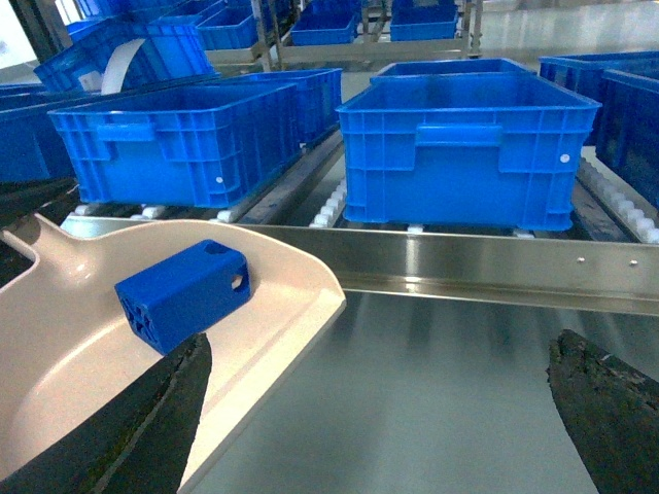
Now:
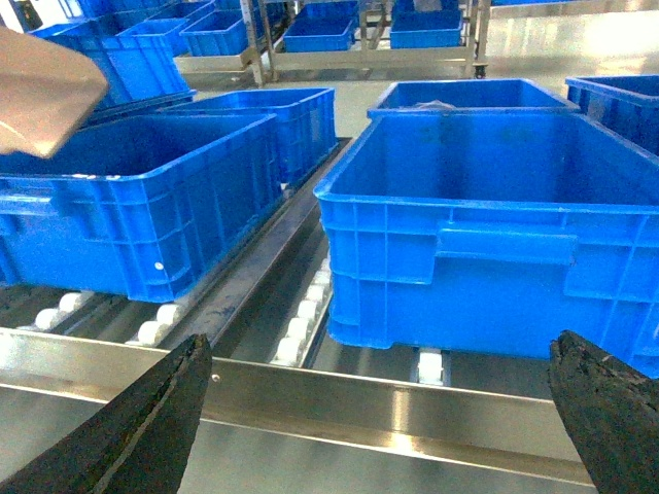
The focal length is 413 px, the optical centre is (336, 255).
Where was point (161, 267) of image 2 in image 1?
[221, 180]
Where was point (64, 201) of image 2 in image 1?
[155, 129]
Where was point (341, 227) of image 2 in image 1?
[353, 132]
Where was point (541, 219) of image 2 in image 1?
[480, 118]
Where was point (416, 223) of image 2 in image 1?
[402, 126]
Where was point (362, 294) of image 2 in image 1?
[368, 182]
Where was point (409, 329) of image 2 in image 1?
[399, 208]
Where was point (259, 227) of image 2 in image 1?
[284, 172]
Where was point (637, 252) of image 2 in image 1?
[541, 137]
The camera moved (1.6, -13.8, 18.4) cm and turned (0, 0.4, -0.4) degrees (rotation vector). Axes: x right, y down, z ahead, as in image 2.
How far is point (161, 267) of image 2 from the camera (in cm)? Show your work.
In image 1: (221, 180)
Lens distortion: small
Without the rotation = (221, 180) rotated by (0, -0.4, 0.4) degrees = (218, 179)
Parallax in y = 179 - 267 = -88 px
Pixels from centre = 179 - 255 = -76 px
Depth = (focal length * move down - pixels from centre * move ahead) / parallax = (413 * (-13.8) - (-76) * 18.4) / (-88) = (-5699.4 - (-1398.4)) / (-88) = -4301 / (-88) = 48.9 cm
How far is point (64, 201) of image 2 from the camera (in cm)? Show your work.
In image 1: (155, 129)
Lens distortion: small
Without the rotation = (155, 129) rotated by (0, -0.4, 0.4) degrees = (152, 127)
Parallax in x = 152 - 64 = 88 px
Pixels from centre = 152 - 336 = -184 px
Depth = (focal length * move right - pixels from centre * move ahead) / parallax = (413 * 1.6 - (-184) * 18.4) / 88 = (660.8 - (-3385.6)) / 88 = 4046.4 / 88 = 46.0 cm
